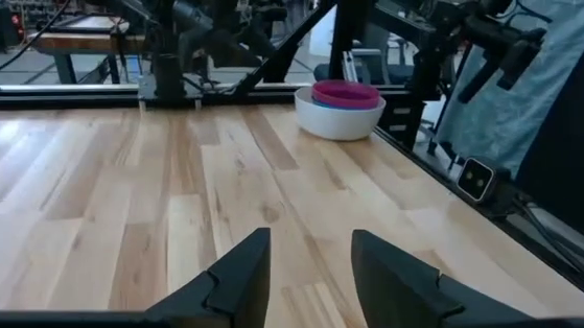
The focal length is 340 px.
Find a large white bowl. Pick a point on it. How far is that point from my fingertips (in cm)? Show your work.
Where the fingertips would meet: pixel (312, 251), depth ≈ 11.0 cm
Large white bowl: pixel (337, 124), depth ≈ 56.3 cm
Ahead = object depth - fingertip depth = 56.3 - 11.0 = 45.3 cm
Right of the fingertips ≈ 8.4 cm
Down from the fingertips ≈ -13.1 cm
Straight-line distance = sqrt(ahead^2 + right^2 + down^2) = sqrt(45.3^2 + 8.4^2 + (-13.1)^2) = 47.9 cm
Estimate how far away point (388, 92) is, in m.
0.828
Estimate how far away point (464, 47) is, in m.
0.844
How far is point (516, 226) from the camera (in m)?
0.377
